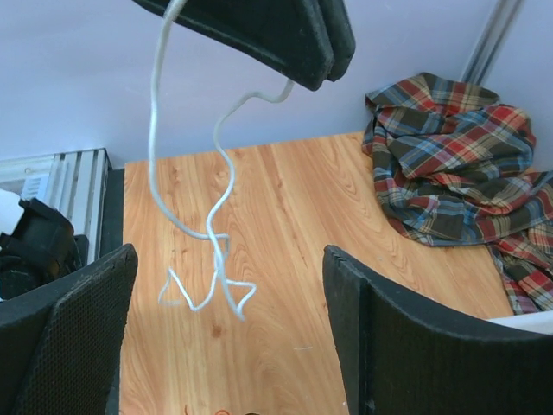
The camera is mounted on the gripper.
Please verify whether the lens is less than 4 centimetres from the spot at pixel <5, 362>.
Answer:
no
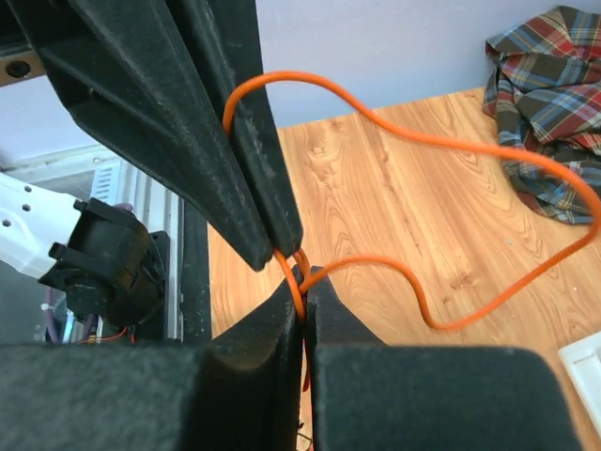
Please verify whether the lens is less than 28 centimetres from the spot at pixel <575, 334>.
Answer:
no
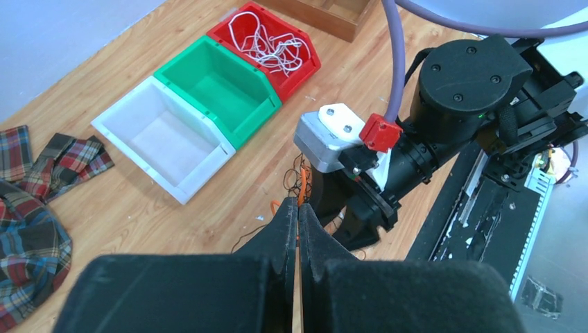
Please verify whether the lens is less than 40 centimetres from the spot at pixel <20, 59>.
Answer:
no
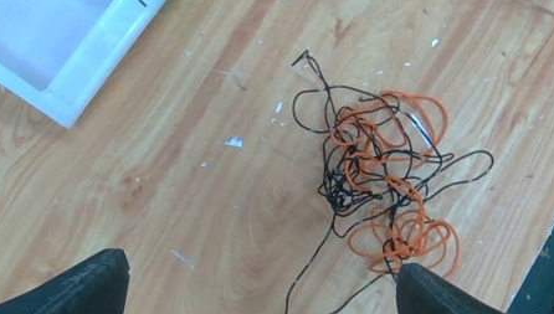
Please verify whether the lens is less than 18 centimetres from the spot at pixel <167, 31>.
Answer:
no
